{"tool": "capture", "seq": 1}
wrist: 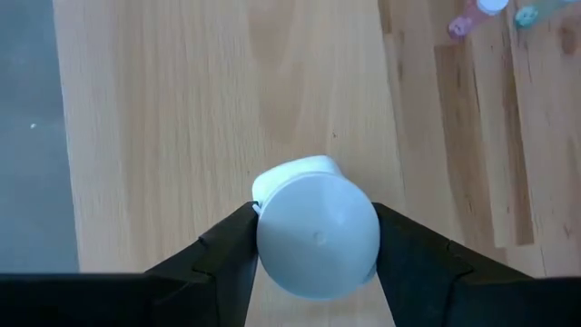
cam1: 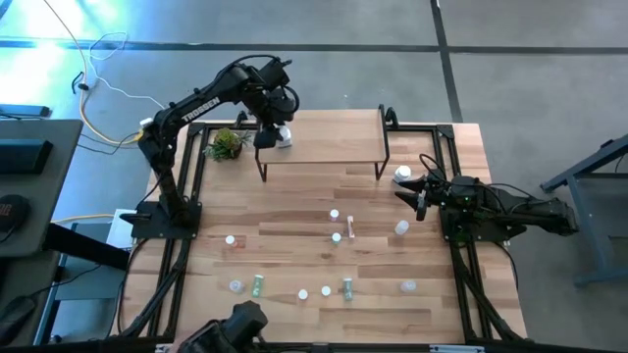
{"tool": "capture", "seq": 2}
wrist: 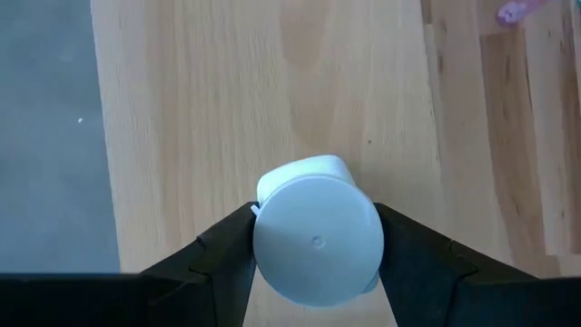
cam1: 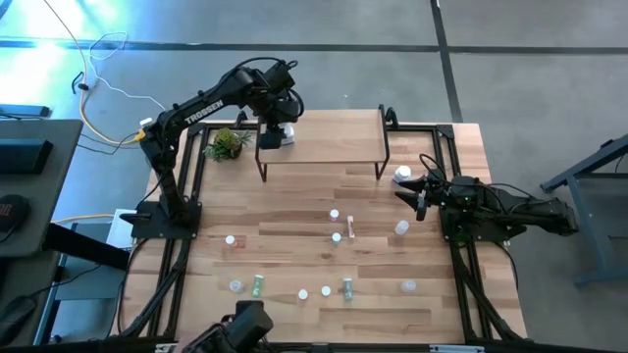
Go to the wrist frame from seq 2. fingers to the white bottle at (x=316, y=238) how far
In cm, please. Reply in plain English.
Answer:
roughly 2.3 cm
